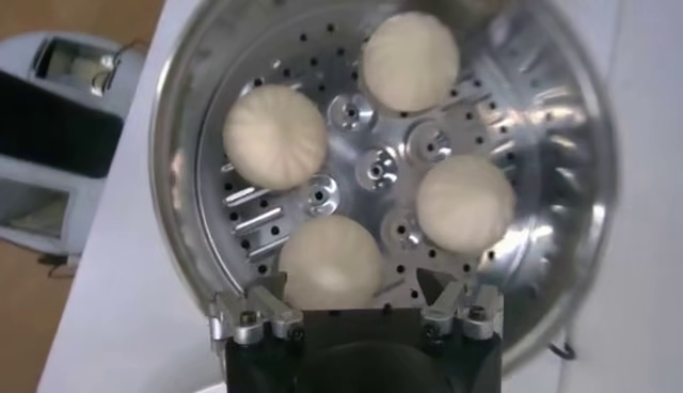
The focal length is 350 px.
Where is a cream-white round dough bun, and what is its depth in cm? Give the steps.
Pixel: (273, 128)
Edges: (275, 85), (275, 189)
Apparent span = 189 - 85 = 104 px
Physical span: about 7.2 cm
Distance from the camera = focal length * physical span / apparent span = 350 * 7.2 / 104 = 24.2 cm
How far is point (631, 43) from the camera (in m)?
0.476
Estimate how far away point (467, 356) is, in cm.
13.6
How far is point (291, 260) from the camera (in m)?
0.252
